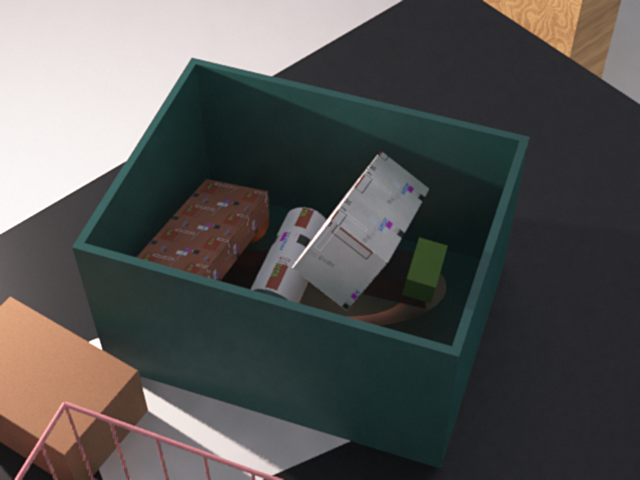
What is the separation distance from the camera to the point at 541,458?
47.11 inches

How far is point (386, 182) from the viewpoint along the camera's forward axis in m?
1.20

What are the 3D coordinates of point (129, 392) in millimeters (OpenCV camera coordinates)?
(-204, 163, 1177)

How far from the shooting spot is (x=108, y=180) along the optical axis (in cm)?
145.9

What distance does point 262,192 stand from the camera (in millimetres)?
1305

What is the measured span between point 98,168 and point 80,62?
1.174 feet

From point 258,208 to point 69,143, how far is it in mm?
1295

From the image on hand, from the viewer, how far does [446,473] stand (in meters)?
1.19

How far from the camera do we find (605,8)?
220.8 cm

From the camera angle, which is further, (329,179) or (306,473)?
(329,179)

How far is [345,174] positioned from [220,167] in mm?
174

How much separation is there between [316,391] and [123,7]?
1847mm

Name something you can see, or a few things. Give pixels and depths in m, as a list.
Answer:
- box (362, 231): 1.084 m

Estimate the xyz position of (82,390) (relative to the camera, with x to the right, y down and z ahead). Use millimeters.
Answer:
(-250, 158, 1158)

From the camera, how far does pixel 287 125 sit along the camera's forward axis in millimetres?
1302

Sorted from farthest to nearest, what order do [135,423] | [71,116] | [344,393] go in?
1. [71,116]
2. [135,423]
3. [344,393]

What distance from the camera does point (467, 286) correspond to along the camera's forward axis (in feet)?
4.40

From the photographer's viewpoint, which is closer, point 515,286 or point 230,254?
point 230,254
